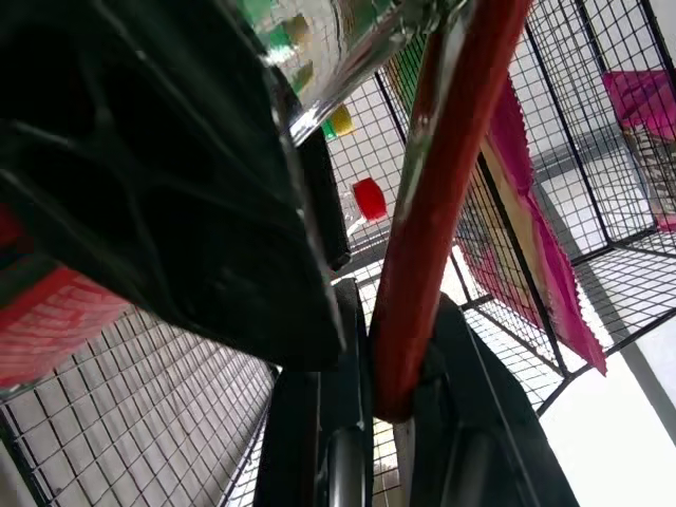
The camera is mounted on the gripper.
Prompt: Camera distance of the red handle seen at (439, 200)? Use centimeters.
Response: 5.7 centimeters

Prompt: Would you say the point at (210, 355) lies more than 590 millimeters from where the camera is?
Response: no

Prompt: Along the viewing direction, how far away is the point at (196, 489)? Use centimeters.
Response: 22.1 centimeters

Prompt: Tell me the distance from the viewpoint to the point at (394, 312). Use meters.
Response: 0.062 meters

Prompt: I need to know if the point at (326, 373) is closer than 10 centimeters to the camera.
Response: yes

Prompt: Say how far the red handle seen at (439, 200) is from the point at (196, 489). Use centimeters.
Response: 23.1 centimeters

